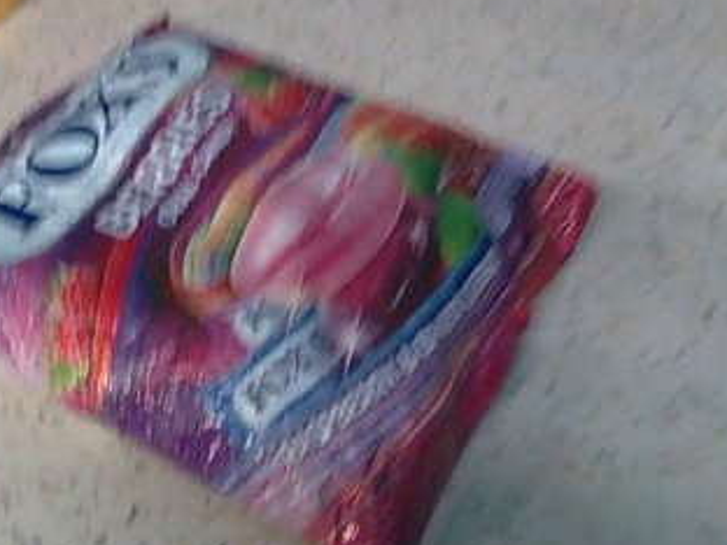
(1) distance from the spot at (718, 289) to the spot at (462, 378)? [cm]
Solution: The distance of the spot at (718, 289) from the spot at (462, 378) is about 9.1 centimeters.
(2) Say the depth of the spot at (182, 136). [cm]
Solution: From where the picture was taken, the spot at (182, 136) is about 23.6 centimeters away.
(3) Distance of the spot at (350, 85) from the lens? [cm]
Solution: In this image, the depth of the spot at (350, 85) is roughly 30.2 centimeters.
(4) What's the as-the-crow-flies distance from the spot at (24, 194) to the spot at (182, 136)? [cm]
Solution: Straight-line distance, the spot at (24, 194) to the spot at (182, 136): 4.3 centimeters.
